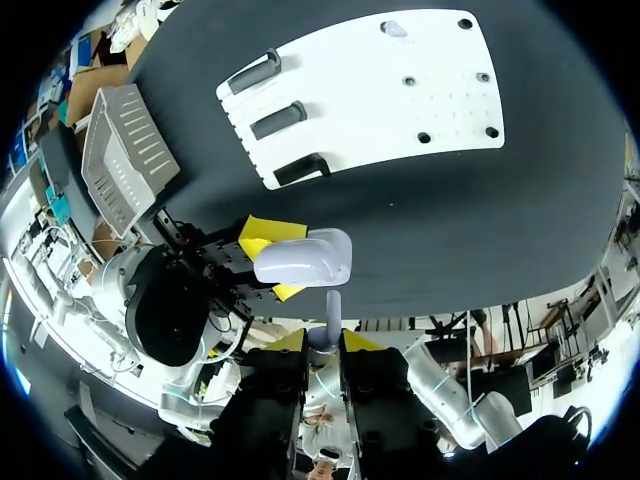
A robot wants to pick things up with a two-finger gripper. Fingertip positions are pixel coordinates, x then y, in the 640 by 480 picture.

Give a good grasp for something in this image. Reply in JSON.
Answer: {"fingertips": [[276, 100], [293, 134]]}

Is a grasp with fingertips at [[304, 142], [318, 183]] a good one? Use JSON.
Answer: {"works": true}

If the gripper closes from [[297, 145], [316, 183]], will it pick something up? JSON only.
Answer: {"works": true}

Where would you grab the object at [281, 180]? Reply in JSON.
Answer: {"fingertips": [[298, 148], [313, 180]]}

